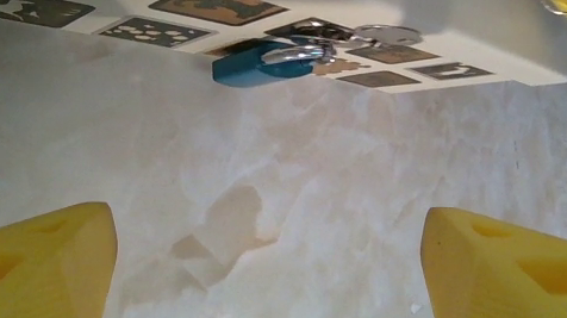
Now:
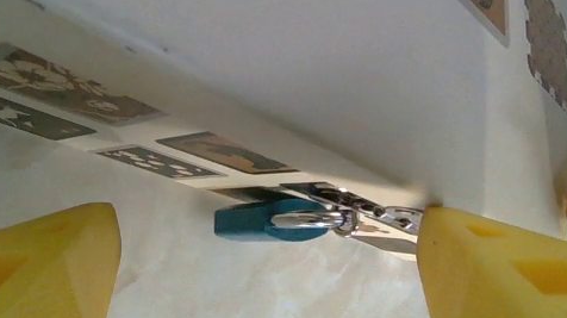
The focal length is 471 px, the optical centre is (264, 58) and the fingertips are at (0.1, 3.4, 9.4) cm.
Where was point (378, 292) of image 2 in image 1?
[343, 135]
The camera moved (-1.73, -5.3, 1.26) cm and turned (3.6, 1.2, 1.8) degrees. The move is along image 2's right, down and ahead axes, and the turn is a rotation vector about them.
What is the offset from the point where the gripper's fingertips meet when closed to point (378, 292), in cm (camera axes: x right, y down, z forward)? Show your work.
Match in image 1: (343, 135)
Lens distortion: small
Corrected for the turn = (343, 135) rotated by (-3.6, -1.2, -1.8) degrees = (337, 163)
Shift in y = 163 - 292 = -129 px
Pixels from centre = 163 - 58 = 105 px
Depth = (focal length · move down - pixels from centre · move ahead) / shift = (471 · (-5.3) - 105 · 1.26) / (-129) = (-2496.3 - 132.3) / (-129) = -2628.6 / (-129) = 20.4 cm
Right of the camera = (x - centre x) · depth / focal length = (378 - 264) · 20.4 / 471 = 4.9 cm
Down from the camera = (y - centre y) · depth / focal length = (292 - 58) · 20.4 / 471 = 10.1 cm
Offset = (right, down, depth) - fingertips = (4.9, 10.1, 20.4) - (0.1, 3.4, 9.4) = (4.8, 6.7, 11.0) cm
Would closing now pinch that exact spot? no
